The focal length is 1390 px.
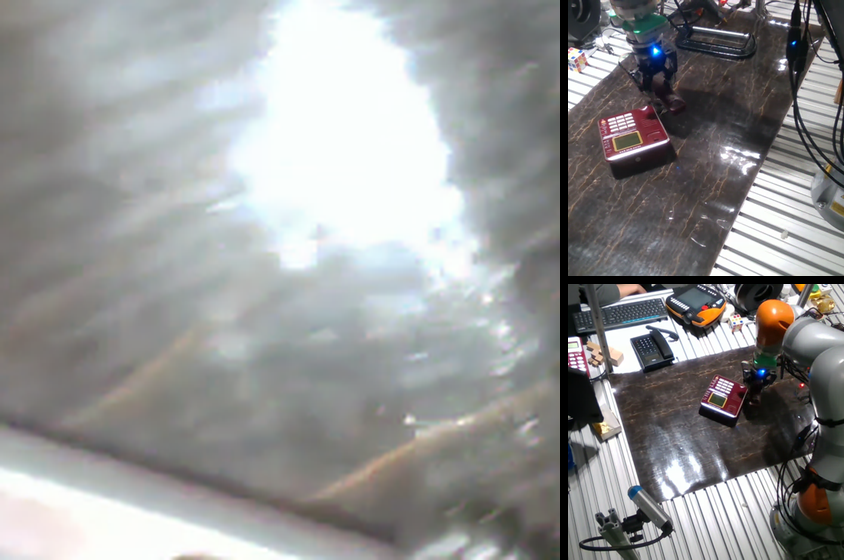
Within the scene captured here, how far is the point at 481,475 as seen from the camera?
0.278 metres

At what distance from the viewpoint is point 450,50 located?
10.90 inches

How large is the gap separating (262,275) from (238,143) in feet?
0.087

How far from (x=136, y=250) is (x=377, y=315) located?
49 mm

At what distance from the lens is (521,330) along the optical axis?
10.87 inches

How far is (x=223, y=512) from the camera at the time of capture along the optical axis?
10.29 inches

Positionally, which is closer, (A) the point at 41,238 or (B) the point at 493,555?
(B) the point at 493,555

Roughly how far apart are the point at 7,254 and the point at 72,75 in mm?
37

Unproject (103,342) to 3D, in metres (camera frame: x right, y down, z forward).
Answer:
(-0.035, 0.013, 0.288)

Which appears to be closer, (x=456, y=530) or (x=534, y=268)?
(x=456, y=530)

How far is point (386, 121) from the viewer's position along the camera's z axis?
0.916 ft

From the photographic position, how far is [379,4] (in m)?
0.279

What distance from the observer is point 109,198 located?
28.8cm

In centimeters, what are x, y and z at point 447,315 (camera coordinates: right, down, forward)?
(3.3, 0.7, 27.8)

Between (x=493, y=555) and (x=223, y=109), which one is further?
(x=223, y=109)

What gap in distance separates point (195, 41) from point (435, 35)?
0.154 feet

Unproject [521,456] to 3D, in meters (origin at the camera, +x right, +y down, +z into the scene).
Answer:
(0.048, 0.036, 0.277)

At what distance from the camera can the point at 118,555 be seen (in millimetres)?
260

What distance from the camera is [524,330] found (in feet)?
0.906

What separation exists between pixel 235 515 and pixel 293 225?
0.059 metres

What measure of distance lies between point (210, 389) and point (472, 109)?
77 mm
